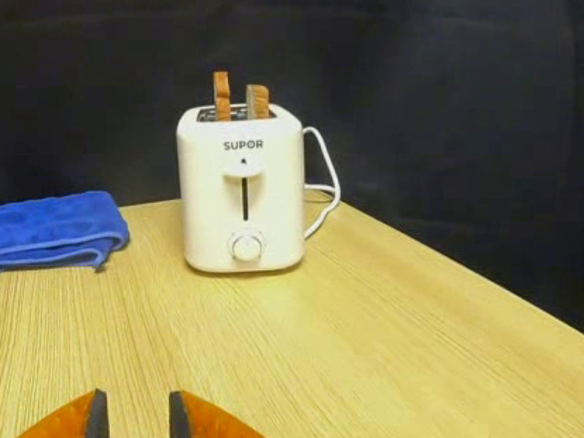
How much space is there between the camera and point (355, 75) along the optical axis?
2.238ft

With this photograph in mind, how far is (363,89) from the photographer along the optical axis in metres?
0.70

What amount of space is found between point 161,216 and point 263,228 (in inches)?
9.50

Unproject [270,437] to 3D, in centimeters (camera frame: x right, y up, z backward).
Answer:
(-0.2, -13.9, -23.0)

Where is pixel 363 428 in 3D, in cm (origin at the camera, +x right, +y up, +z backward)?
(5.2, -13.5, -23.6)

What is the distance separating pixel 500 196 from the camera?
27.64 inches

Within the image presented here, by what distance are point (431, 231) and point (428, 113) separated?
220 mm

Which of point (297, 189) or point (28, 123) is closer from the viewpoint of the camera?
point (297, 189)

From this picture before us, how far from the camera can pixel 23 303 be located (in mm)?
363

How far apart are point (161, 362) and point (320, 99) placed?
52.1 cm

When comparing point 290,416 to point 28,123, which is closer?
point 290,416

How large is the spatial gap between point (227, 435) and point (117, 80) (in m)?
0.56

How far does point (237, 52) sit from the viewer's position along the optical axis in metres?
0.60

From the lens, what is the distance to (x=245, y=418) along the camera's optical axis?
24.5 cm

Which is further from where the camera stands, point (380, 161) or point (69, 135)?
point (380, 161)

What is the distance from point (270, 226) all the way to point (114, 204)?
0.936ft

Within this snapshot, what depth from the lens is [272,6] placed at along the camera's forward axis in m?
0.58

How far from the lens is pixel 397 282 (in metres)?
0.42

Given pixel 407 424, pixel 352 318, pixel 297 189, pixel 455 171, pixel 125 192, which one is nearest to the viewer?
pixel 407 424

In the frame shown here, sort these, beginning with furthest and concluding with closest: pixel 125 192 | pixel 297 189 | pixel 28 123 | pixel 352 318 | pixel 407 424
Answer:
pixel 125 192 → pixel 28 123 → pixel 297 189 → pixel 352 318 → pixel 407 424

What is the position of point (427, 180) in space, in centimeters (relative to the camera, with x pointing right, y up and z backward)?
(23.4, 6.8, -73.7)

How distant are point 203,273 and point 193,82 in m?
0.32

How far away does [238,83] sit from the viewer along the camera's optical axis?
62.0 cm
